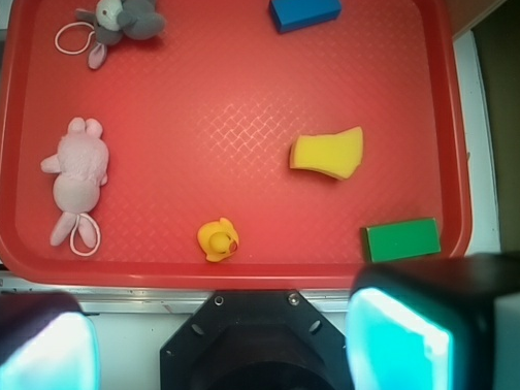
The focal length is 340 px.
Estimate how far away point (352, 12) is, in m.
0.311
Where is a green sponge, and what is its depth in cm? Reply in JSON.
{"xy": [401, 239], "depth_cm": 27.9}
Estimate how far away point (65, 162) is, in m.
0.267
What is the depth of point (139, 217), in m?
0.285
